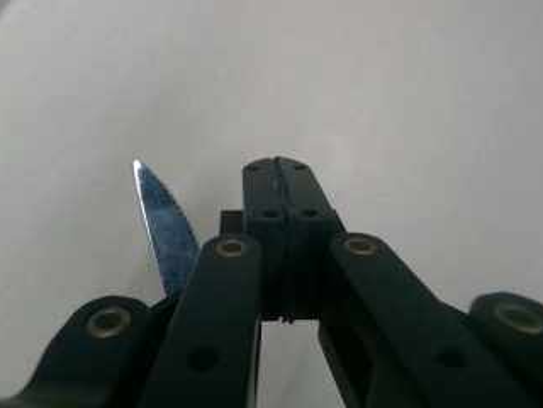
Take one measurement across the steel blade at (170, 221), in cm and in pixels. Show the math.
Physical size ≈ 1.3 cm
Edges: (146, 229), (184, 217)
Size in the image = √((184 - 146)² + (229 - 217)²) = 40 px
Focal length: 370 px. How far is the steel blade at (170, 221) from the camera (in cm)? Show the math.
Depth = focal length × physical size / size in the image = 370 × 1.3 / 40 = 12.0 cm
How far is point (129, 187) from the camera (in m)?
0.126
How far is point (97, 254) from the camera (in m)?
0.121
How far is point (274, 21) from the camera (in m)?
0.144
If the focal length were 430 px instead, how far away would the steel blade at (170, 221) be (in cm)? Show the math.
Depth = focal length × physical size / size in the image = 430 × 1.3 / 40 = 14.0 cm
